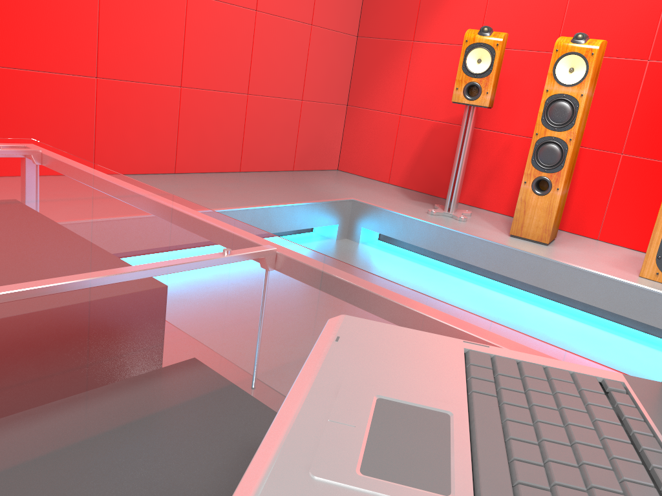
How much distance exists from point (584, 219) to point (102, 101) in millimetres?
2746

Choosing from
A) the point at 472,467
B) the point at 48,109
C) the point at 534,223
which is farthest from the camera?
the point at 534,223

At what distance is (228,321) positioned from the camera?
481 mm

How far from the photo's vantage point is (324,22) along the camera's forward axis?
3955mm

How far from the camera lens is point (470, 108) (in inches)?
129

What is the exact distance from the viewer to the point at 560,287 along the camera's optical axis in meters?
2.69

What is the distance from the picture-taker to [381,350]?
424 mm

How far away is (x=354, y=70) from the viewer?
430 cm

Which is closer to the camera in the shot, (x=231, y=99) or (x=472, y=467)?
(x=472, y=467)

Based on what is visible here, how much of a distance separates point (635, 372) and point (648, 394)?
205cm

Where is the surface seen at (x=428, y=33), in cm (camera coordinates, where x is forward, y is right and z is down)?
(386, 66, -145)

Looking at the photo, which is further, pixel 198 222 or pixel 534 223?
pixel 534 223

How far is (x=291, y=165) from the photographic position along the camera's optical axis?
412cm

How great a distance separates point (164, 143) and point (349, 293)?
9.66 ft

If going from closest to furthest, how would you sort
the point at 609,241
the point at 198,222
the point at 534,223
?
the point at 198,222
the point at 534,223
the point at 609,241

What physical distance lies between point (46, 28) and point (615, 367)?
2.87m

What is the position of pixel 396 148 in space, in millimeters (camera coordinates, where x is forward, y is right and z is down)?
(4138, 474, -721)

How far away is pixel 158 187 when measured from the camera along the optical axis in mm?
2976

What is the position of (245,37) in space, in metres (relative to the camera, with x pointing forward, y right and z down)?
(3.50, -0.52, -1.29)

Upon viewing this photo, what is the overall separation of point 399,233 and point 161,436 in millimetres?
2978

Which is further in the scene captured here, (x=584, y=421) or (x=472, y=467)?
(x=584, y=421)

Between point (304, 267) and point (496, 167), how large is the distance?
325 centimetres

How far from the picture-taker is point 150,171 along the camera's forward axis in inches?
129
